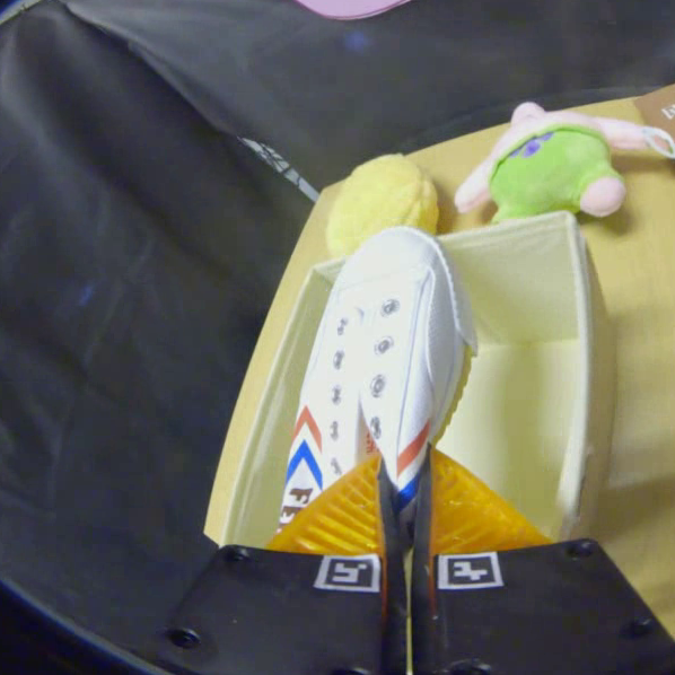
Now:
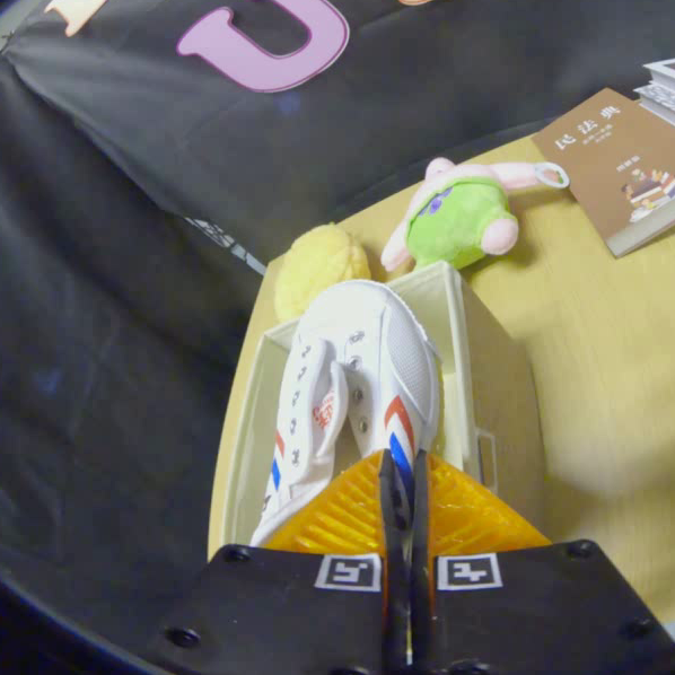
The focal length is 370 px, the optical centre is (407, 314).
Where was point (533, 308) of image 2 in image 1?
[625, 285]
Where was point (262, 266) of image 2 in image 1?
[315, 193]
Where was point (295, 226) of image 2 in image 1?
[358, 153]
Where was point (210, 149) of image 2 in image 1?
[274, 69]
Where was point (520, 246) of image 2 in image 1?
[621, 212]
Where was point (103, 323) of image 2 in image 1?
[134, 244]
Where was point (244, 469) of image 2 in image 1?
[268, 428]
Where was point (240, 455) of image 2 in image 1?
[266, 410]
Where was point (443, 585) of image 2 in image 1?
on the gripper
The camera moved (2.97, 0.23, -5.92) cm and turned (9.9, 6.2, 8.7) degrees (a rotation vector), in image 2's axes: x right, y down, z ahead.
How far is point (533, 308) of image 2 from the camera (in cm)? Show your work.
Same point in image 1: (625, 285)
Lens distortion: too large to triangulate
Depth by eye ≈ 39.1 cm
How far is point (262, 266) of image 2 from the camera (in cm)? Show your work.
Same point in image 1: (315, 193)
Lens distortion: too large to triangulate
Depth by eye ≈ 96.8 cm
